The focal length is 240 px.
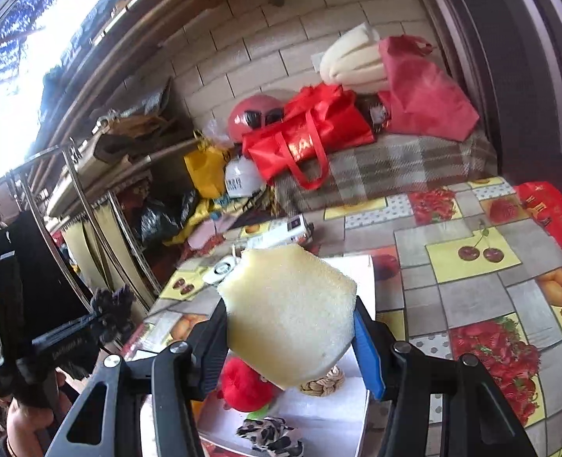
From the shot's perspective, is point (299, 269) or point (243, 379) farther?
point (243, 379)

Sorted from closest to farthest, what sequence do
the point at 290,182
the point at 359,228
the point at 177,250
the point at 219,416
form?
1. the point at 219,416
2. the point at 359,228
3. the point at 290,182
4. the point at 177,250

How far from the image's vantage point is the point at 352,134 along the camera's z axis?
66.1 cm

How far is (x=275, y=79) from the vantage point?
916 mm

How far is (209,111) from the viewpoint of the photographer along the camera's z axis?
3.499 ft

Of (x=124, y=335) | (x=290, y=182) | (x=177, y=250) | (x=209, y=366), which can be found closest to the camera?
(x=209, y=366)

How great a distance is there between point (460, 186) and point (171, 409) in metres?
0.62

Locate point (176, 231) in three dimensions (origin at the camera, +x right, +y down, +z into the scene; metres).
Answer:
(-0.473, 0.011, 1.024)

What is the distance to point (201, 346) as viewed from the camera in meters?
0.08

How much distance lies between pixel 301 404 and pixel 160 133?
1.11m

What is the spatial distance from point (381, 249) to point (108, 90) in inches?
64.80

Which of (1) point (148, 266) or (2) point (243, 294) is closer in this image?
(2) point (243, 294)

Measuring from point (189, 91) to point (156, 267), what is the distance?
3.021 ft

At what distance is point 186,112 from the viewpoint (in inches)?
43.07

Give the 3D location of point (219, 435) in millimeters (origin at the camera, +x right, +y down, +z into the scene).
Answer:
(-77, 243, 201)

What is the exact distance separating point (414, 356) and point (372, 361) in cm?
1.5

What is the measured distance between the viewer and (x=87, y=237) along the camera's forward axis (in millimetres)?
1151

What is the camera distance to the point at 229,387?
0.22 metres

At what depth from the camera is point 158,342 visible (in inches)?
15.32

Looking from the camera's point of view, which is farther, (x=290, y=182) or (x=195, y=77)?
(x=195, y=77)

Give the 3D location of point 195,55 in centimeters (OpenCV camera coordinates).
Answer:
(-43.5, -86.8, 92.8)

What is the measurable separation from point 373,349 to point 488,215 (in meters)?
0.48

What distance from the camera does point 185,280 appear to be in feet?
1.87
